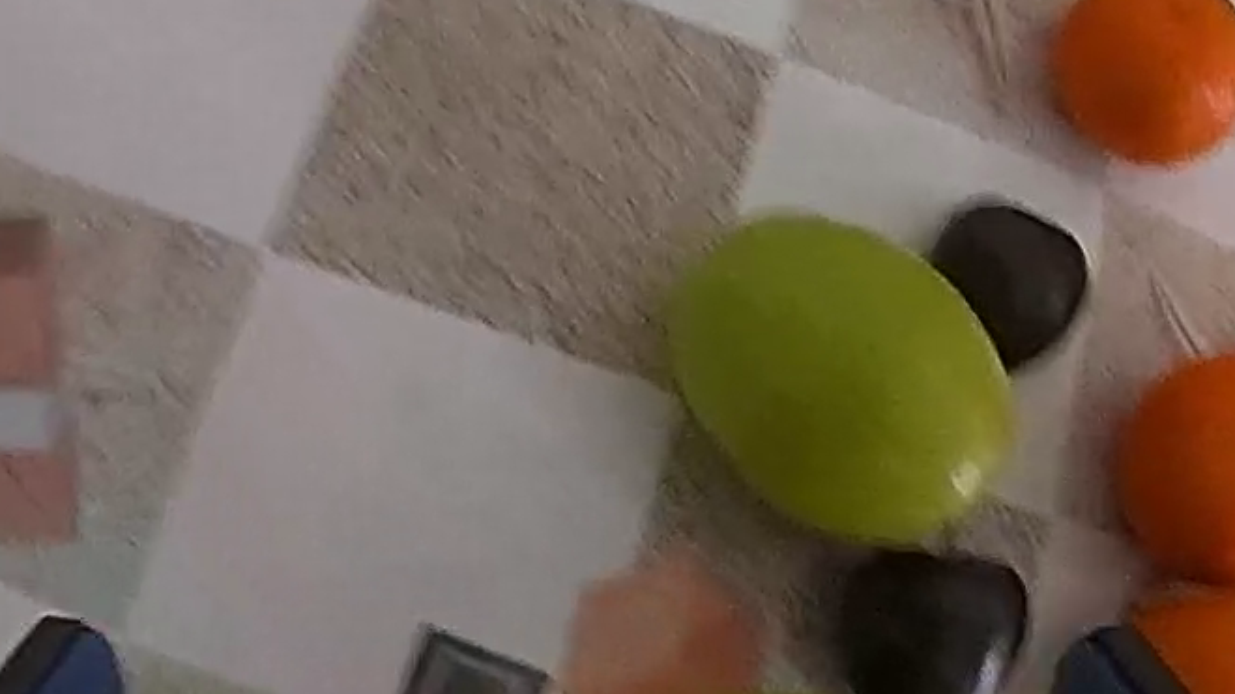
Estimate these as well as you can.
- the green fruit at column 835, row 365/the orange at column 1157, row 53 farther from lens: orange
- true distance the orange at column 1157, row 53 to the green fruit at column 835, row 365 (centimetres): 8.5
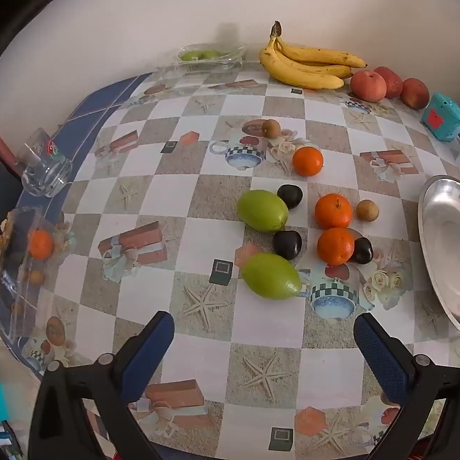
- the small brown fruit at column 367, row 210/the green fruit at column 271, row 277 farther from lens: small brown fruit
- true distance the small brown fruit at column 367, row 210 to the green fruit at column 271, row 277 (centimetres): 13.1
